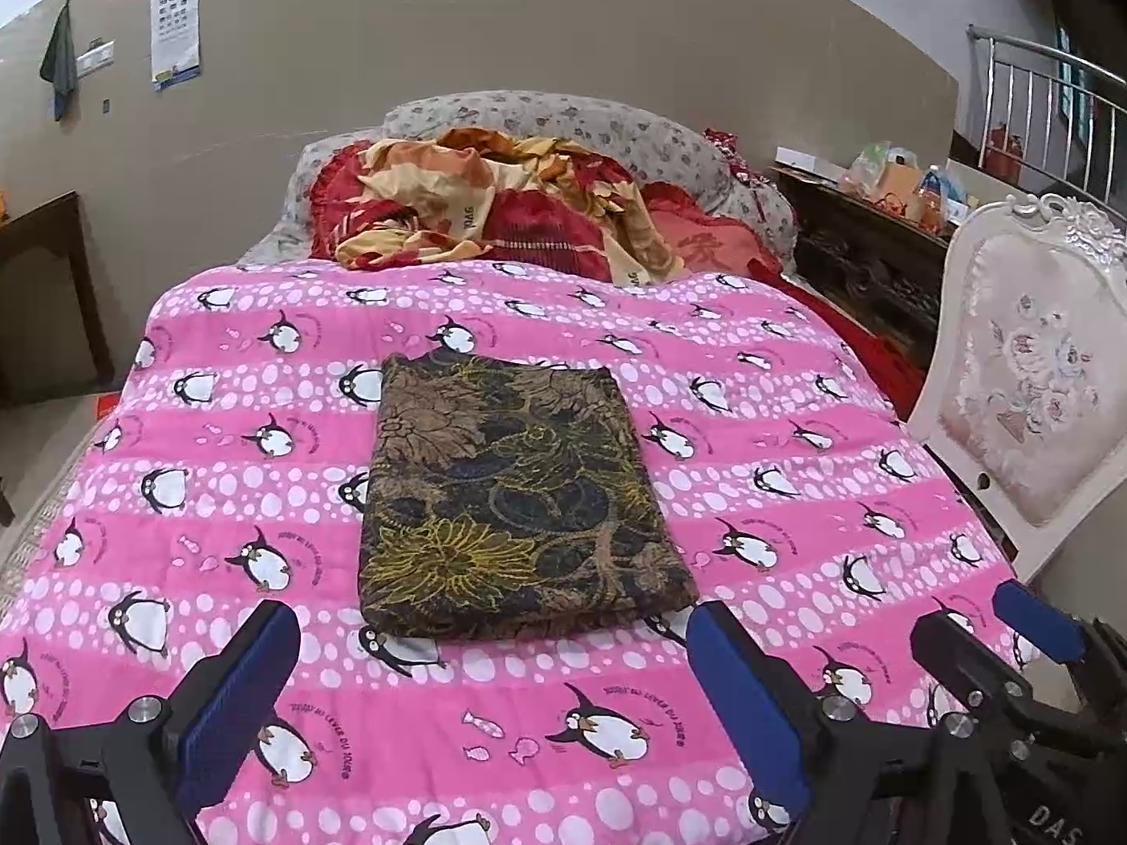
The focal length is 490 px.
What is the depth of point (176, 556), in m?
0.317
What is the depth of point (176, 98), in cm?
94.2
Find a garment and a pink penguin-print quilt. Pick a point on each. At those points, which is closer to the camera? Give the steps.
Garment: at (514, 515), depth ≈ 34.4 cm
Pink penguin-print quilt: at (403, 765), depth ≈ 23.2 cm
Depths: 23.2 < 34.4
Answer: pink penguin-print quilt
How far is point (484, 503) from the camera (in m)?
0.350
